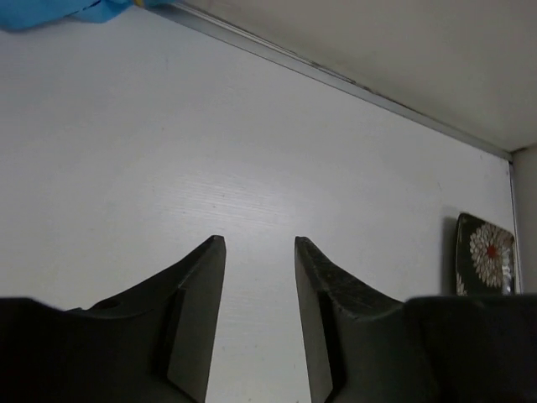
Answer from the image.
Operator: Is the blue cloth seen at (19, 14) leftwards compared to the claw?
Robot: Yes
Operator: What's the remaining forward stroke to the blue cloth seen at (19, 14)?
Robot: 29.3 cm along the approach axis.
